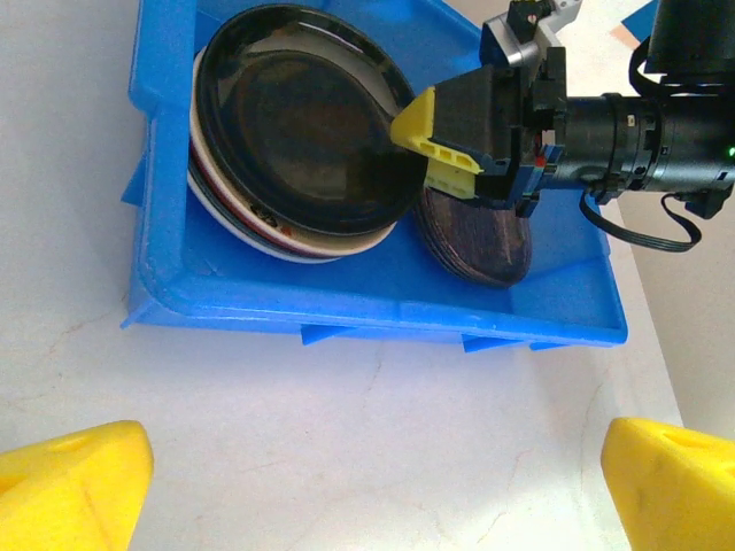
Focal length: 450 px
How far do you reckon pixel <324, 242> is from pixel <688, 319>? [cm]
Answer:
70.3
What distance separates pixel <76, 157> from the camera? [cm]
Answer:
22.8
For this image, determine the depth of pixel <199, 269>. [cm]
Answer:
24.8
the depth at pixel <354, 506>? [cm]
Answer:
27.1
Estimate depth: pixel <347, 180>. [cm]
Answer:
27.0
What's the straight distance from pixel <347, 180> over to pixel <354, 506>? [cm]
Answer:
19.6
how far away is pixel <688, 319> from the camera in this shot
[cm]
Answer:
70.8
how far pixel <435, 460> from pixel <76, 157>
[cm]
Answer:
29.2
